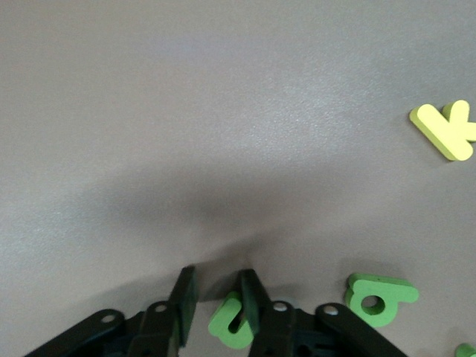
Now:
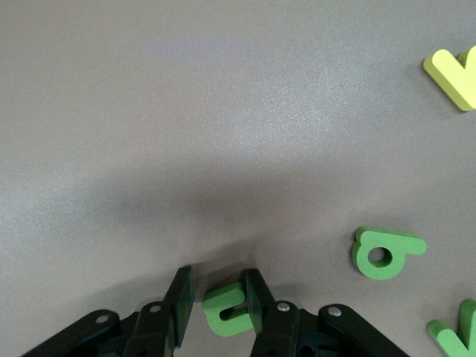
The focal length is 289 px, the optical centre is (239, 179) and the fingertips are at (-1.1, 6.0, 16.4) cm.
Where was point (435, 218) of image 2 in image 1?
[426, 264]
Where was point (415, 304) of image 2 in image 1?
[410, 349]
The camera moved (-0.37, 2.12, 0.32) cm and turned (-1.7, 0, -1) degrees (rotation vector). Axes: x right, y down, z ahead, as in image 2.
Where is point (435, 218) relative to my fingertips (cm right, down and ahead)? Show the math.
Match in image 1: (426, 264)
Lens distortion: small
Corrected for the turn = (426, 264) rotated by (1.7, 0, 1) degrees = (423, 258)
Disparity in y = 258 - 218 = 40 px
Pixels from centre = 258 - 179 = 79 px
Depth = (focal length * move down - pixels from centre * move ahead) / disparity = (289 * 2.12 - 79 * 0.32) / 40 = (612.68 - 25.28) / 40 = 587.4 / 40 = 14.7 cm
Right of the camera = (x - centre x) * depth / focal length = (435 - 239) * 14.7 / 289 = 10.0 cm
Down from the camera = (y - centre y) * depth / focal length = (218 - 179) * 14.7 / 289 = 2.0 cm
From the fingertips = (right, down, depth) - fingertips = (10.0, 2.0, 14.7) - (-1.1, 6.0, 16.4) = (11.1, -4.0, -1.7) cm
If I closed now, would that point be between the fingertips? no
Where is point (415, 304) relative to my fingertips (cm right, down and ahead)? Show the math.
Match in image 1: (410, 349)
Lens distortion: small
Corrected for the turn = (410, 349) rotated by (1.7, 0, 1) degrees = (404, 341)
Disparity in y = 341 - 304 = 37 px
Pixels from centre = 341 - 179 = 162 px
Depth = (focal length * move down - pixels from centre * move ahead) / disparity = (289 * 2.12 - 162 * 0.32) / 37 = (612.68 - 51.84) / 37 = 560.84 / 37 = 15.2 cm
Right of the camera ~ 9.4 cm
Down from the camera ~ 6.7 cm
From the fingertips = (right, down, depth) - fingertips = (9.4, 6.7, 15.2) - (-1.1, 6.0, 16.4) = (10.5, 0.7, -1.2) cm
If I closed now, would that point be between the fingertips? no
